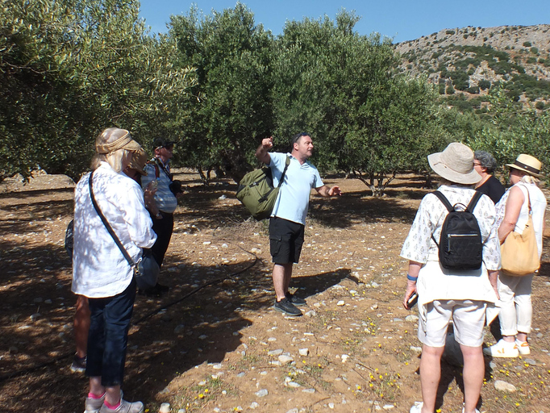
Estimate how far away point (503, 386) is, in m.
4.02
